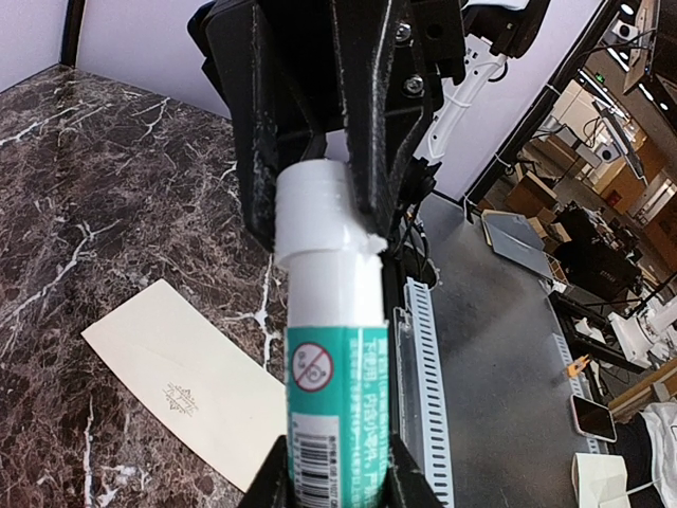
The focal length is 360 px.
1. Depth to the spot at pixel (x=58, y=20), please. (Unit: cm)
51.4
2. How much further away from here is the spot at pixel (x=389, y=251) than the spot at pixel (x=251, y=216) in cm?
48.2
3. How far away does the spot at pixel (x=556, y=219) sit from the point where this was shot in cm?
325.1
